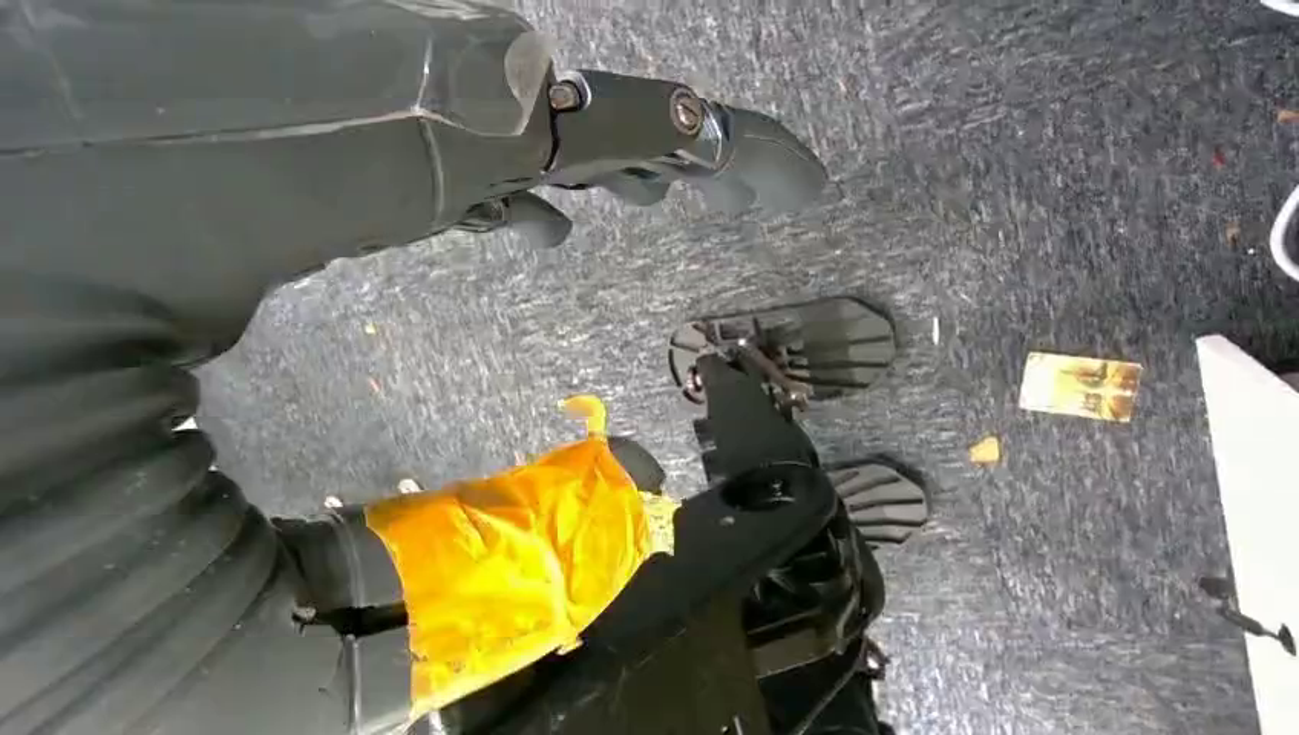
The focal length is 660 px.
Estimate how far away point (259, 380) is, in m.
1.10
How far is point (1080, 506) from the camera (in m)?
0.60
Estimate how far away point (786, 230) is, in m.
0.64
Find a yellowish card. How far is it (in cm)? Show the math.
Pixel: (1076, 386)
Edge pixels: (1077, 415), (1084, 357)
Size in pixels = sqrt((1084 - 1077)^2 + (415 - 357)^2) = 58 px
Actual size: about 5.3 cm
Depth = focal length * actual size / size in pixels = 660 * 5.3 / 58 = 60.3 cm
